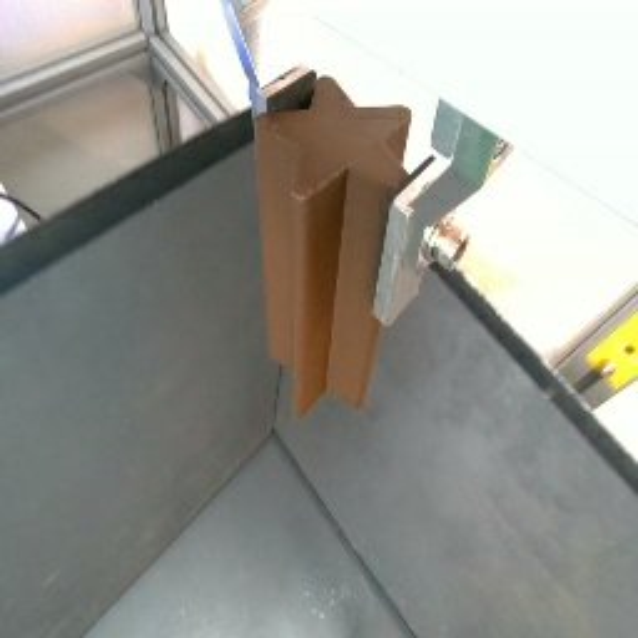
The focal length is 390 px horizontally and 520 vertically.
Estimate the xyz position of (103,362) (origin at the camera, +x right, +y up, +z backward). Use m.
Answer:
(-0.165, -0.024, -0.308)

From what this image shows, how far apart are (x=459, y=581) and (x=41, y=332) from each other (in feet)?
1.224

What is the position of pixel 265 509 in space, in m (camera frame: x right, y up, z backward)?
(-0.047, -0.142, -0.394)

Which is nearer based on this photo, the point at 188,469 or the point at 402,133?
the point at 402,133

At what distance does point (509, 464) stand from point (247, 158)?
1.006ft

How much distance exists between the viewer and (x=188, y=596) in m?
0.353

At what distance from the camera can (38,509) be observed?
0.960 feet

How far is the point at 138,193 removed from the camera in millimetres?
327

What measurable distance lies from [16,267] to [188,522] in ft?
0.714

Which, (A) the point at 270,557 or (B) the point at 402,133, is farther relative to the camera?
(A) the point at 270,557

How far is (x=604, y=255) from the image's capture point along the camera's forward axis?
1.141ft

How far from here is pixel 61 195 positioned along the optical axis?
28.95 inches

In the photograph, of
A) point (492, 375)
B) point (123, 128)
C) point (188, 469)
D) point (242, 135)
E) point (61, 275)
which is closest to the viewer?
point (61, 275)

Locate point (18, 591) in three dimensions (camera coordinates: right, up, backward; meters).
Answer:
(-0.221, -0.153, -0.292)

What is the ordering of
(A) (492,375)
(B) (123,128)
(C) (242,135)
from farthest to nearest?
1. (B) (123,128)
2. (C) (242,135)
3. (A) (492,375)

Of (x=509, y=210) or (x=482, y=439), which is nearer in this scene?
(x=482, y=439)

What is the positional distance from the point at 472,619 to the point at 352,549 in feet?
0.377

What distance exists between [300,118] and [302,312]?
51 mm

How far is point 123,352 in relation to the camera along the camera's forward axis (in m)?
0.315

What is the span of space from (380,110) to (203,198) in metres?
0.233

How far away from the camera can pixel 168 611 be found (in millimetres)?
346

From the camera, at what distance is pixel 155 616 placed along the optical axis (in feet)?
1.126

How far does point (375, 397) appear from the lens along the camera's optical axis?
0.374m
